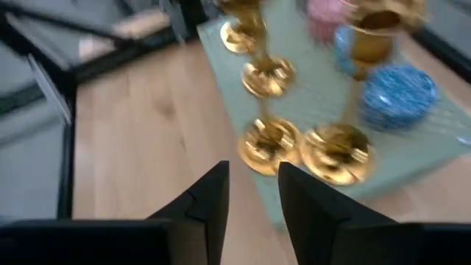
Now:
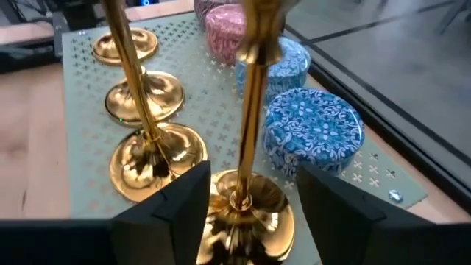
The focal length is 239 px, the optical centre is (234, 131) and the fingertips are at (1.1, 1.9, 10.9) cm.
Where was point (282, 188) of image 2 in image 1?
[368, 136]
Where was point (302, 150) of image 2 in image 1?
[386, 110]
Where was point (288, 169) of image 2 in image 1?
[375, 122]
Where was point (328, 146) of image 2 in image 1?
[406, 108]
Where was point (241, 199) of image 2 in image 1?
[342, 141]
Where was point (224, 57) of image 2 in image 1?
[325, 38]
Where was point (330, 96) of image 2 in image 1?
[415, 70]
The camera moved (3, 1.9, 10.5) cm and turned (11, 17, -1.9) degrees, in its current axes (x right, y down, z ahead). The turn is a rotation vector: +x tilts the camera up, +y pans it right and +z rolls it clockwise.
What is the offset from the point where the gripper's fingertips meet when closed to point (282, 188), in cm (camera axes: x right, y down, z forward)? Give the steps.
Match in image 1: (368, 136)
Lens distortion: small
Without the rotation = (368, 136) rotated by (-11, -17, 1.9) degrees = (287, 183)
Parallax in x = 287 − 282 = 5 px, too small to triangulate
Estimated depth ≈ 15.9 cm
Right of the camera = (x − centre x) × depth ÷ focal length = (282 − 234) × 15.9 ÷ 239 = 3.2 cm
Down from the camera = (y − centre y) × depth ÷ focal length = (188 − 131) × 15.9 ÷ 239 = 3.8 cm
From the fingertips = (right, down, depth) − fingertips = (3.2, 3.8, 15.9) − (1.1, 1.9, 10.9) = (2.1, 1.9, 5.0) cm
Between the fingers? no
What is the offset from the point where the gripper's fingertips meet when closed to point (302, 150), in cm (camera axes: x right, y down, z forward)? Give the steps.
Match in image 1: (386, 110)
Lens distortion: small, but the point shifts too little to triangulate reliably
Estimated depth ≈ 13.3 cm
Right of the camera = (x − centre x) × depth ÷ focal length = (302 − 234) × 13.3 ÷ 239 = 3.8 cm
Down from the camera = (y − centre y) × depth ÷ focal length = (150 − 131) × 13.3 ÷ 239 = 1.1 cm
From the fingertips = (right, down, depth) − fingertips = (3.8, 1.1, 13.3) − (1.1, 1.9, 10.9) = (2.7, -0.8, 2.4) cm
Between the fingers? no
